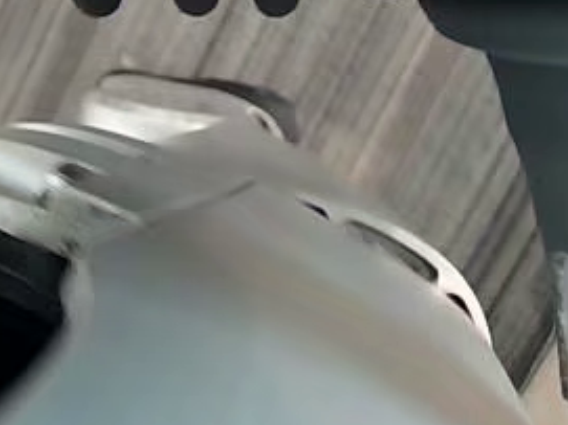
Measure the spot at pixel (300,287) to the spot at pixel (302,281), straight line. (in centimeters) 0.3
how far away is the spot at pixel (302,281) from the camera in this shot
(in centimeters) 12.9
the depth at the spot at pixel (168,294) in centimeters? 11.0
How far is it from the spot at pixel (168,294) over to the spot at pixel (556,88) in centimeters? 7.0
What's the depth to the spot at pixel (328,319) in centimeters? 11.9
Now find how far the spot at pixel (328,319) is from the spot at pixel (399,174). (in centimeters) 56.5
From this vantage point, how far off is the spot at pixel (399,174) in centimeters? 67.0
